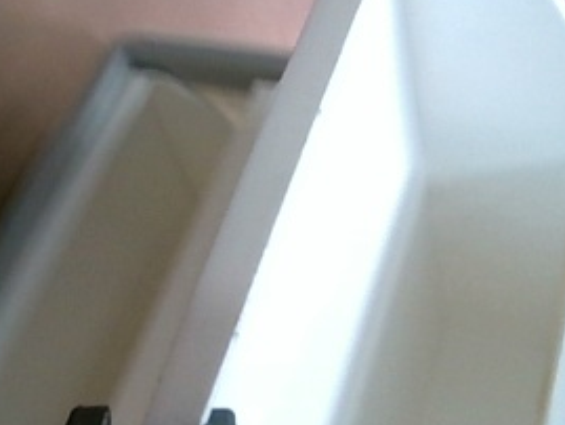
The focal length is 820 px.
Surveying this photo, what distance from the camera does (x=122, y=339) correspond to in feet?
1.053

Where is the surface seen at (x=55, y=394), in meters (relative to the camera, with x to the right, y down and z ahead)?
(-0.087, 0.069, 0.309)

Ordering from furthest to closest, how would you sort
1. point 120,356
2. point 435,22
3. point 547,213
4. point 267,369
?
point 120,356
point 547,213
point 435,22
point 267,369

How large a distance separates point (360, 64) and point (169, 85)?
11.6 centimetres

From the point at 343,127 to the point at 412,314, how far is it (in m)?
0.084

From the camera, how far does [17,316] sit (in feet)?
1.002

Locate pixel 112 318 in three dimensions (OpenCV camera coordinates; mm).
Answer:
(-68, 42, 322)

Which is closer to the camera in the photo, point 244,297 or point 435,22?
point 244,297

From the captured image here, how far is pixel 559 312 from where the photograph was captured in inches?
10.79

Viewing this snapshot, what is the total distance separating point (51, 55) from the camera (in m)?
0.327

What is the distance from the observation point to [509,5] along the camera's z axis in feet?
0.838

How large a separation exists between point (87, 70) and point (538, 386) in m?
0.221

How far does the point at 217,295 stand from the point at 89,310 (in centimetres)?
17.5

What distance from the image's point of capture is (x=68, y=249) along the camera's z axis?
1.048 feet

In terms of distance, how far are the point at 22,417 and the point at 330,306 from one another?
0.410 feet

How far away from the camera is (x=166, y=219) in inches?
13.28

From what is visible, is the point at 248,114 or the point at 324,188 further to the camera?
the point at 248,114

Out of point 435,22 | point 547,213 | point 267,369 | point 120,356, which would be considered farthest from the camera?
point 120,356

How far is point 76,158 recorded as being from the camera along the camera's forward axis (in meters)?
0.331

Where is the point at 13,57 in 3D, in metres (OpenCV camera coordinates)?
(-0.104, -0.060, 0.304)

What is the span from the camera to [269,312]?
24.0 centimetres

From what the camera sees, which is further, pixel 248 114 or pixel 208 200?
pixel 248 114

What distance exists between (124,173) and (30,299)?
6.5cm
